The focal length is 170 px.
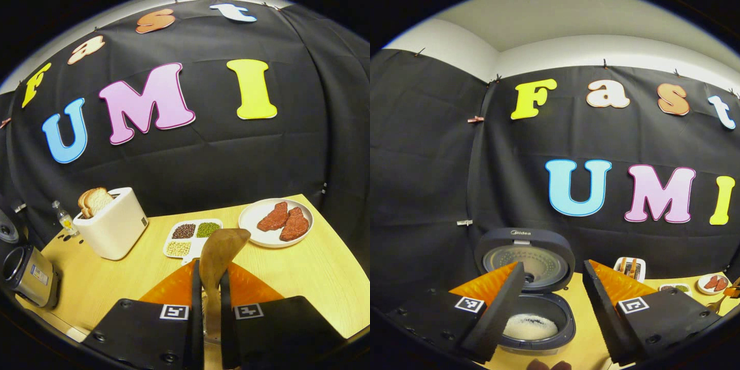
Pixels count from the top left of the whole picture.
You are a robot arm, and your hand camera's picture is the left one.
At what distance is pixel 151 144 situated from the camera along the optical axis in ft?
1.946

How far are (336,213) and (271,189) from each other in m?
0.382

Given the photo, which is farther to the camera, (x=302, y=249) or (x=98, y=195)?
(x=98, y=195)

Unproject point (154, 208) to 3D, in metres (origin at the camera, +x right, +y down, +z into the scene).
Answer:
(-0.132, 0.109, 0.692)

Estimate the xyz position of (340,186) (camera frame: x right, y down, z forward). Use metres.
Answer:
(0.682, 0.000, 0.489)

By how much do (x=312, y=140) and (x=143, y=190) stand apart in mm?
762

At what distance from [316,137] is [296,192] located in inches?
12.04

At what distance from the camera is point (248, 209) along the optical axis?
1.420 feet

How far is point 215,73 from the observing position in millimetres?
474

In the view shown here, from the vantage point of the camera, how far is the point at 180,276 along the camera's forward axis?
0.101 meters

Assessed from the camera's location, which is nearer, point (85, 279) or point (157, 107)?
point (85, 279)

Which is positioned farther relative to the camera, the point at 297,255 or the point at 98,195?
the point at 98,195

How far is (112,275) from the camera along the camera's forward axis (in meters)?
0.340

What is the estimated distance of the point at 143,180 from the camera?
2.132 feet

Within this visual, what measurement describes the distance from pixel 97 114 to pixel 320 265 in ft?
2.886

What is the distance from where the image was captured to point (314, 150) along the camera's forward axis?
1.769 feet

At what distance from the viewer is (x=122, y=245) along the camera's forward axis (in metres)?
0.411
